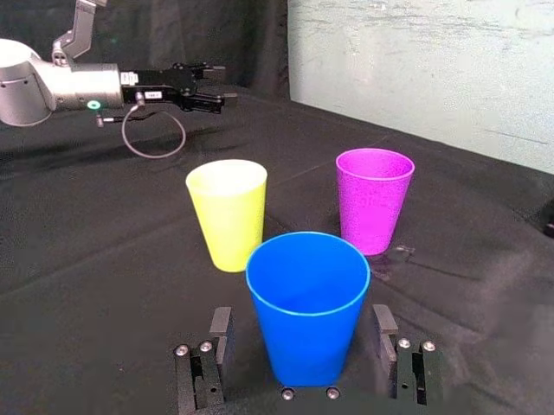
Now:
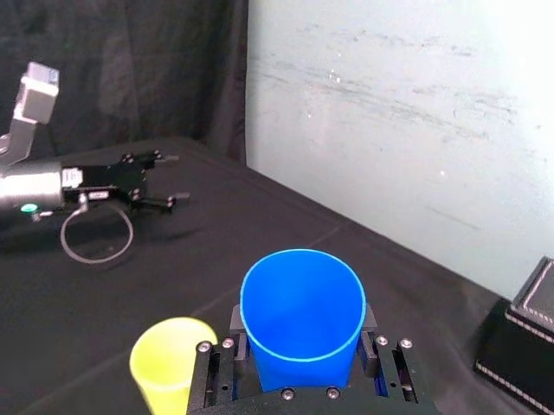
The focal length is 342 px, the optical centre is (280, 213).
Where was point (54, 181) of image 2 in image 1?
[114, 80]
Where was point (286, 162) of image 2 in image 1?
[332, 108]
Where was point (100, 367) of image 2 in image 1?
[160, 229]
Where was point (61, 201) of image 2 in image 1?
[121, 99]
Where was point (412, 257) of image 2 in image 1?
[470, 155]
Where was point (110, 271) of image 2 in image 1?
[166, 170]
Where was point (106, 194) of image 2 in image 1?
[159, 94]
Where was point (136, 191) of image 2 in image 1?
[187, 89]
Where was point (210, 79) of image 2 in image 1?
[253, 26]
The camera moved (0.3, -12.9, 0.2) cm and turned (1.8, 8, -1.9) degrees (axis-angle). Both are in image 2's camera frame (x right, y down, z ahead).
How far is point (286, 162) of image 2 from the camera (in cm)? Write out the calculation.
Match in image 1: (332, 108)
Lens distortion: small
Corrected for the turn = (332, 108) rotated by (-1.8, -8, 1.9) degrees = (287, 122)
Shift in y = 122 - 162 = -40 px
Pixels from centre = 122 - 213 = -91 px
Depth = (focal length * move down - pixels from centre * move ahead) / shift = (342 * (-12.9) - (-91) * 0.2) / (-40) = (-4411.8 - (-18.2)) / (-40) = -4393.6 / (-40) = 109.8 cm
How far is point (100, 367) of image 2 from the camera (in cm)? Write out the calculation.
Match in image 1: (160, 229)
Lens distortion: small
Corrected for the turn = (160, 229) rotated by (-1.8, -8, 1.9) degrees = (102, 236)
Shift in y = 236 - 367 = -131 px
Pixels from centre = 236 - 213 = 23 px
Depth = (focal length * move down - pixels from centre * move ahead) / shift = (342 * (-12.9) - 23 * 0.2) / (-131) = (-4411.8 - 4.6) / (-131) = -4416.4 / (-131) = 33.7 cm
